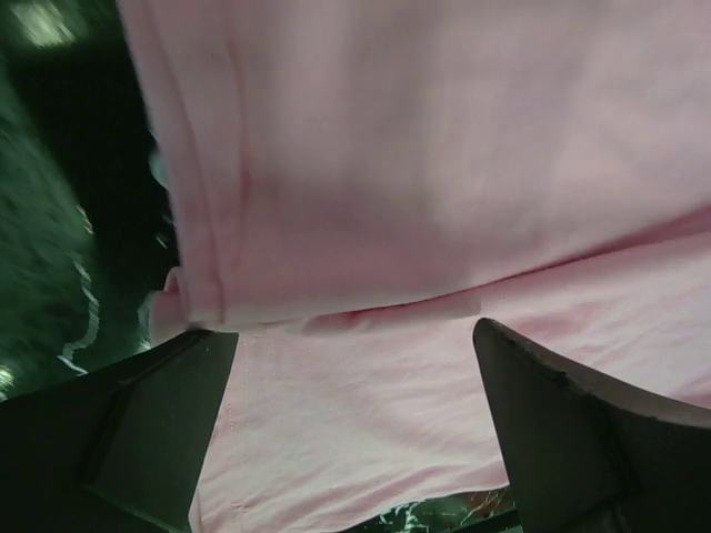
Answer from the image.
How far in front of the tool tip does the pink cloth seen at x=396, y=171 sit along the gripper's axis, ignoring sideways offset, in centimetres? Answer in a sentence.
The axial distance from the jaws to the pink cloth seen at x=396, y=171 is 3.3cm.
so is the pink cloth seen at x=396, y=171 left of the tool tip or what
No
